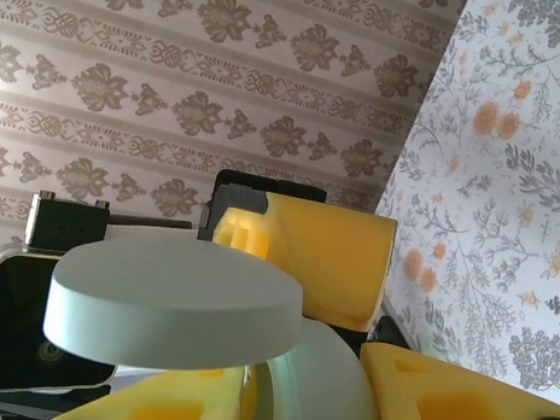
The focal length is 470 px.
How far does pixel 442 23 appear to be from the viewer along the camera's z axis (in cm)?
68.3

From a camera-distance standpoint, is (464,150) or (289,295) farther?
(464,150)

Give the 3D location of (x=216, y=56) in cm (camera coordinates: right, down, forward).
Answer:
(-8.9, -21.6, 65.6)

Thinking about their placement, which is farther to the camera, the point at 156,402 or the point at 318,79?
the point at 318,79

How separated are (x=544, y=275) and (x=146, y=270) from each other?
0.42 m

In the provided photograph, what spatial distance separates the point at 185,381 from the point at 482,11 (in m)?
0.62

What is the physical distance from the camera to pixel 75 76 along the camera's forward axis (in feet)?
2.10

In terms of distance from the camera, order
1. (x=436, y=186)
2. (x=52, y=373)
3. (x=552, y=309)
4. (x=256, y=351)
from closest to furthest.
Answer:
(x=256, y=351) < (x=52, y=373) < (x=552, y=309) < (x=436, y=186)

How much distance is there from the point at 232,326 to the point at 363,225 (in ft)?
0.18

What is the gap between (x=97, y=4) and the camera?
1.972 feet

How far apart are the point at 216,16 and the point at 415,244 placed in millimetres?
404

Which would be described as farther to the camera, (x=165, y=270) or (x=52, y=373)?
(x=52, y=373)

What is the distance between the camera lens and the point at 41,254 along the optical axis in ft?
0.48

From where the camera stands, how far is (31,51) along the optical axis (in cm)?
61.6

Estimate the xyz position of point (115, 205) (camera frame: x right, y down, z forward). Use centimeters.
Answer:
(-25.3, -0.7, 73.7)

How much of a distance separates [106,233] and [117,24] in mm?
536

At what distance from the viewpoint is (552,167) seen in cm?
42.1

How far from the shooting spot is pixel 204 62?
25.86 inches

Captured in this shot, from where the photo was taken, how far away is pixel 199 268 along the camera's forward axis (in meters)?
0.08

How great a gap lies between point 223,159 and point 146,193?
0.427 feet

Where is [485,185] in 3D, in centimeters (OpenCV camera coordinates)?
(22.4, -2.7, 50.1)

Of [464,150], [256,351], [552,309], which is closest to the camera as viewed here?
[256,351]

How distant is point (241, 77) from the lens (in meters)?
0.68
